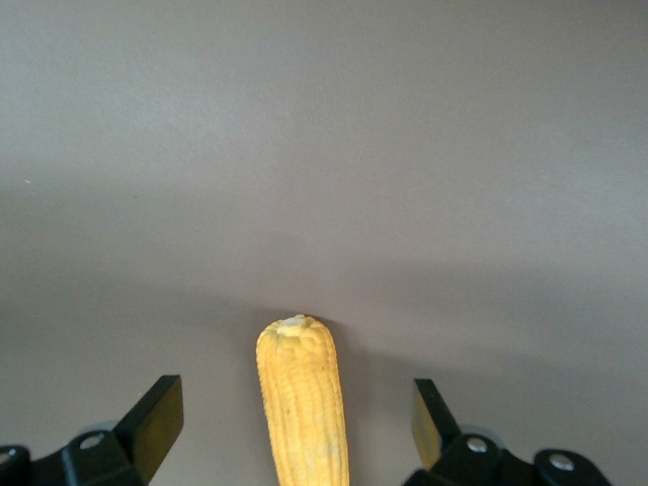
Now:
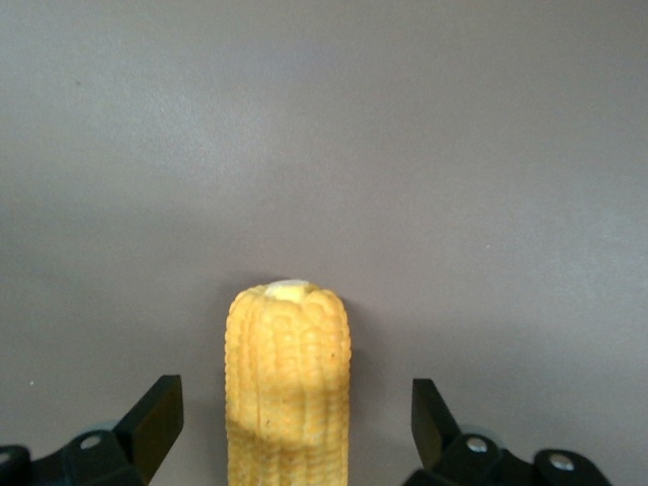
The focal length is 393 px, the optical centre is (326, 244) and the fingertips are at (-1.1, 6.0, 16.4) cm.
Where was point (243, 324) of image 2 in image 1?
[266, 354]
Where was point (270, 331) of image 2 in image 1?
[282, 358]
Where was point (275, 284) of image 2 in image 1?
[283, 323]
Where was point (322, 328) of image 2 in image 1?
[314, 352]
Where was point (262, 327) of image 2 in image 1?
[277, 356]
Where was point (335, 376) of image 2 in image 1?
[328, 388]
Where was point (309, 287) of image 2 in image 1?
[305, 323]
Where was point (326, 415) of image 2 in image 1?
[325, 423]
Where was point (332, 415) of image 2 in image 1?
[330, 423]
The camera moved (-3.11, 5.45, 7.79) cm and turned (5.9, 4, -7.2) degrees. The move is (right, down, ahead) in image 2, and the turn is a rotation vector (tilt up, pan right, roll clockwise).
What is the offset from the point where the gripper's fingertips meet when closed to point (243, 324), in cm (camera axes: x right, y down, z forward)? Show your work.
Same point in image 1: (266, 354)
Lens distortion: small
Without the rotation = (266, 354) rotated by (-5.9, -4, 7.2) degrees = (218, 390)
Parallax in y = 390 - 324 = 66 px
Pixels from centre = 390 - 244 = 146 px
Depth = (focal length × move down - pixels from centre × move ahead) / parallax = (393 × 5.45 - 146 × 7.79) / 66 = (2141.85 - 1137.34) / 66 = 1004.51 / 66 = 15.2 cm
Right of the camera = (x - centre x) × depth / focal length = (243 - 326) × 15.2 / 393 = -3.2 cm
Down from the camera = (y - centre y) × depth / focal length = (324 - 244) × 15.2 / 393 = 3.1 cm
Offset = (right, down, depth) - fingertips = (-3.2, 3.1, 15.2) - (-1.1, 6.0, 16.4) = (-2.1, -2.9, -1.2) cm
Between the fingers? no
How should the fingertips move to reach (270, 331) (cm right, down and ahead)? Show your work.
Same point in image 1: (282, 358)
Lens distortion: small
Without the rotation = (282, 358) rotated by (-5.9, -4, 7.2) degrees = (235, 396)
Parallax in y = 396 - 331 = 65 px
Pixels from centre = 396 - 244 = 152 px
Depth = (focal length × move down - pixels from centre × move ahead) / parallax = (393 × 5.45 - 152 × 7.79) / 65 = (2141.85 - 1184.08) / 65 = 957.77 / 65 = 14.7 cm
Right of the camera = (x - centre x) × depth / focal length = (270 - 326) × 14.7 / 393 = -2.1 cm
Down from the camera = (y - centre y) × depth / focal length = (331 - 244) × 14.7 / 393 = 3.3 cm
Offset = (right, down, depth) - fingertips = (-2.1, 3.3, 14.7) - (-1.1, 6.0, 16.4) = (-1.0, -2.7, -1.7) cm
Between the fingers? no
